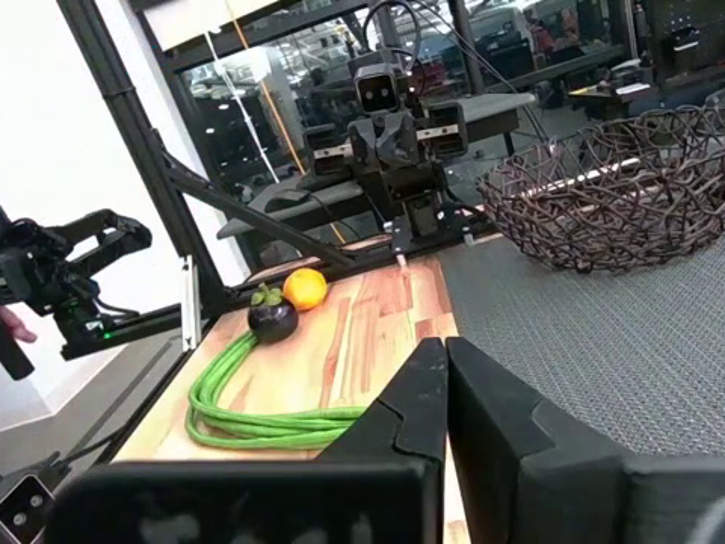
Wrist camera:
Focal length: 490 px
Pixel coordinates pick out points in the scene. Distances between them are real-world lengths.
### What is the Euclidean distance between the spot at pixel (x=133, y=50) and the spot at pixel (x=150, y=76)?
19cm

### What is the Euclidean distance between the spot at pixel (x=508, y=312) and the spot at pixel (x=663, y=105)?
221cm

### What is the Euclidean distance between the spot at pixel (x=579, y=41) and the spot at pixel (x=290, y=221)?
323cm

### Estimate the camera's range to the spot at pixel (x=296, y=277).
70cm

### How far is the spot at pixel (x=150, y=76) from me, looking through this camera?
360cm

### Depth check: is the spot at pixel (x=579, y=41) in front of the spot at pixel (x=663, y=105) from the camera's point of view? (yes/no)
no

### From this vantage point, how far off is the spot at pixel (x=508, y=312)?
50cm

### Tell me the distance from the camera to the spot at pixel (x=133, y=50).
348cm

